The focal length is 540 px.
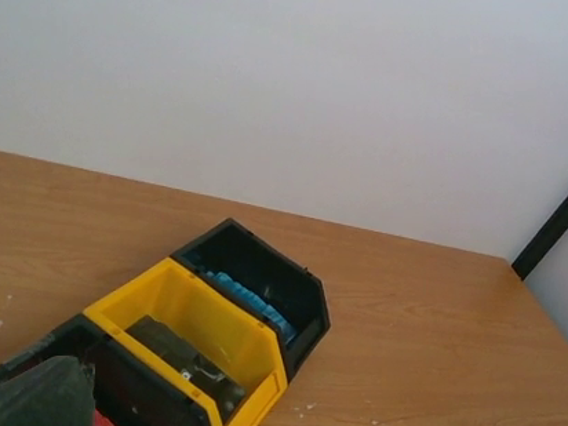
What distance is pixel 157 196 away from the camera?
2.599 feet

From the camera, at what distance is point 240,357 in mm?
572

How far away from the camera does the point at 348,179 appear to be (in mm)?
885

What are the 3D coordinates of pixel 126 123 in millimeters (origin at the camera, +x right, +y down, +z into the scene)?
(-212, -122, 748)

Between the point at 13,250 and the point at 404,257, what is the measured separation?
59.9cm

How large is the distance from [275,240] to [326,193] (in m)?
0.134

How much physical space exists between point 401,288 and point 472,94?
329mm

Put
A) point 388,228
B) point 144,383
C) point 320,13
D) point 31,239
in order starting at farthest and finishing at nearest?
point 388,228 → point 320,13 → point 31,239 → point 144,383

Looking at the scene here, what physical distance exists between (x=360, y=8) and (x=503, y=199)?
492mm

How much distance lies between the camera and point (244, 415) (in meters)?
0.510

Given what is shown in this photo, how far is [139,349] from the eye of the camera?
0.474 metres

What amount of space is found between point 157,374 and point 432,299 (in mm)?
526

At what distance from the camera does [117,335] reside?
1.566 feet

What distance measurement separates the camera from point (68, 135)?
743 mm

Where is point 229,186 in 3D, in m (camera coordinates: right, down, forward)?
(-0.083, -0.041, 0.846)

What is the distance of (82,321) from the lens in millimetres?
476

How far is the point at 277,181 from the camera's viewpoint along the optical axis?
85.9cm

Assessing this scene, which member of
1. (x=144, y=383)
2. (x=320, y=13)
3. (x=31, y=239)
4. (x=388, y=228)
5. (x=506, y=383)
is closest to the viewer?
(x=144, y=383)

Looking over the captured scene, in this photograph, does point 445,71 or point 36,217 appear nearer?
point 36,217

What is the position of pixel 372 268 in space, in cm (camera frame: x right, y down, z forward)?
(14.4, 8.9, 86.6)

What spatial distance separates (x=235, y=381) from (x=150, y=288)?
0.131m

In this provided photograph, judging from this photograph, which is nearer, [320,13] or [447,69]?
[320,13]

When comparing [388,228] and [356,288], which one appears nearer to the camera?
[356,288]
